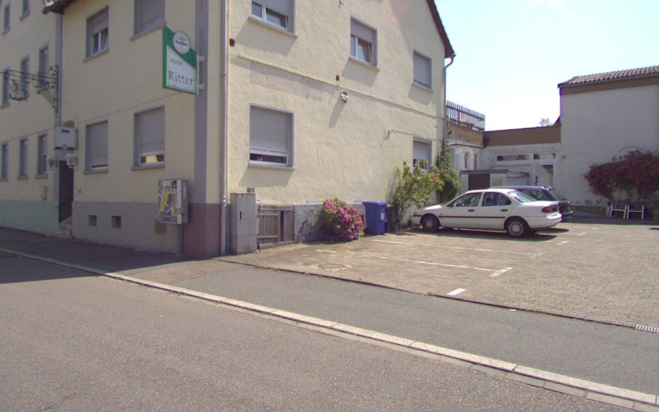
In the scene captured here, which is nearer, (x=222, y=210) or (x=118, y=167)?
(x=222, y=210)

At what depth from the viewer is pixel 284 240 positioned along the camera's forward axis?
12.3 meters

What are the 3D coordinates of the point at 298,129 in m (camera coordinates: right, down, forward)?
(-0.88, -2.11, 12.75)

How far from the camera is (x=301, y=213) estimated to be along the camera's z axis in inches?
505

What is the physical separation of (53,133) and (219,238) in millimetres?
8126

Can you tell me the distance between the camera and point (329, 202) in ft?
43.4

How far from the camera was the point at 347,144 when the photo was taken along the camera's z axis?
14.7 m

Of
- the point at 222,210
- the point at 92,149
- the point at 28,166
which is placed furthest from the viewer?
the point at 28,166

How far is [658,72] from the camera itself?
20.1 m

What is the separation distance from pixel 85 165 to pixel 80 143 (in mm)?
826

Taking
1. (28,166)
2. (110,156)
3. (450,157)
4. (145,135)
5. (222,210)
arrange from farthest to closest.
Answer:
(450,157)
(28,166)
(110,156)
(145,135)
(222,210)

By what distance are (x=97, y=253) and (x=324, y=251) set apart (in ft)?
19.3

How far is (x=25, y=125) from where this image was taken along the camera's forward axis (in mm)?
18157

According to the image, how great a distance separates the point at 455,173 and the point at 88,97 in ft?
48.5

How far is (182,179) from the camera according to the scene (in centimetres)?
1095

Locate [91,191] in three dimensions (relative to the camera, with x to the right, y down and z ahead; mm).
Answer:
(-7733, -461, 14165)

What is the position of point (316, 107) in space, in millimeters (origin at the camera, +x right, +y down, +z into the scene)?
(-391, -2844, 13385)

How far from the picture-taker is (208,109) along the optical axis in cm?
1026

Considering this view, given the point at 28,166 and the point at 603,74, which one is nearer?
the point at 28,166

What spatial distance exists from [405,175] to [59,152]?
492 inches

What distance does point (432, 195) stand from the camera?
52.6 ft

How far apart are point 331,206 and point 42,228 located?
11.6 metres

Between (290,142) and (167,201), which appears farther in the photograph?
(290,142)
